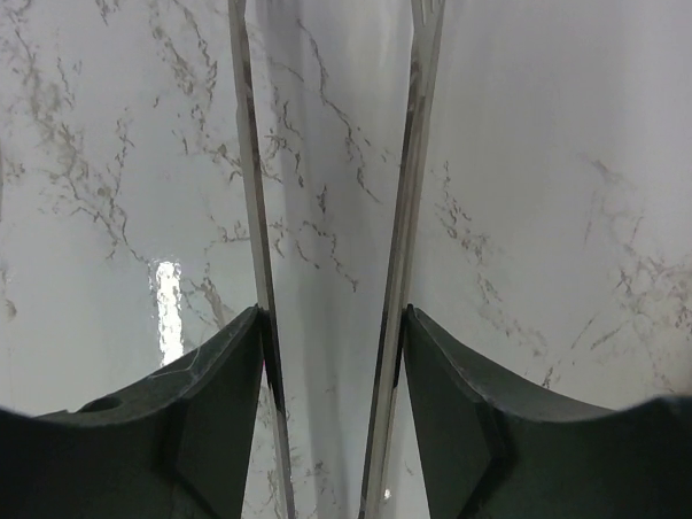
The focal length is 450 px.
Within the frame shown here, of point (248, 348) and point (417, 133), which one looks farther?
point (417, 133)

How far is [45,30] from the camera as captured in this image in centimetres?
15.2

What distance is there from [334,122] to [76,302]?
0.116 meters

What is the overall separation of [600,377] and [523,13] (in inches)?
5.56

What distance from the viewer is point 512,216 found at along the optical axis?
0.553 ft

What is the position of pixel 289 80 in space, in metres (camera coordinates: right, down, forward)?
(-0.020, -0.064, 0.159)

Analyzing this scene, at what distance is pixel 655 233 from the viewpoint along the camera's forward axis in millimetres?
173

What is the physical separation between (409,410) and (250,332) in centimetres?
8.1

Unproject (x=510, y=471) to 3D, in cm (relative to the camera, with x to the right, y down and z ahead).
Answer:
(2.2, 2.9, 6.1)

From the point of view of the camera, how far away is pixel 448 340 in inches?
4.50

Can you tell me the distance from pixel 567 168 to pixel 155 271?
0.517 ft

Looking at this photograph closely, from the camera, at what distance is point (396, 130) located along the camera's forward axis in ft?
0.534

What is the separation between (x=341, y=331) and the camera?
0.170m

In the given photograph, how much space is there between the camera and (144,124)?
15.7cm

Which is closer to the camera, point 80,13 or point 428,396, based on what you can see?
point 428,396

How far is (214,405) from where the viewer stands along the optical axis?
0.294ft

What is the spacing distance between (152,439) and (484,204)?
140mm

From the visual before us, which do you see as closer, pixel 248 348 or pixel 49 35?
pixel 248 348

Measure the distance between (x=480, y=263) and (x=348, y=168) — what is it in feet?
0.200

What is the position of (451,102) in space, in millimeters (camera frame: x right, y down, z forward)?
(38, -57, 163)

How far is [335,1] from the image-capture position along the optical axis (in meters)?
0.157
